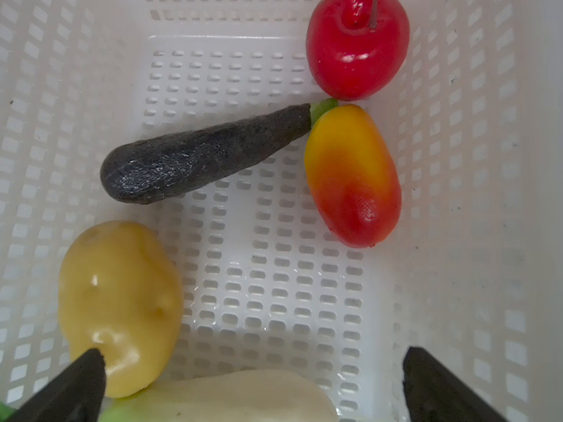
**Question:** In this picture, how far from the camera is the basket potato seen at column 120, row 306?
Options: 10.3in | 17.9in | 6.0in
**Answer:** 6.0in

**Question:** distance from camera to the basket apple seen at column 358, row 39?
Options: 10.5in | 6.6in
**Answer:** 6.6in

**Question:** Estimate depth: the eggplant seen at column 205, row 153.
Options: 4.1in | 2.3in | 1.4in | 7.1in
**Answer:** 7.1in

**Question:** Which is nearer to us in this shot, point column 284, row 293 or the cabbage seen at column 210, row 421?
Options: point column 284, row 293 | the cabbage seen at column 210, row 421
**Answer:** the cabbage seen at column 210, row 421

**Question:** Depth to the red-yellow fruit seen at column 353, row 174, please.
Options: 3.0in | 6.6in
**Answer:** 6.6in

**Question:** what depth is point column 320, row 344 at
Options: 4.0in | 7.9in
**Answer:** 7.9in

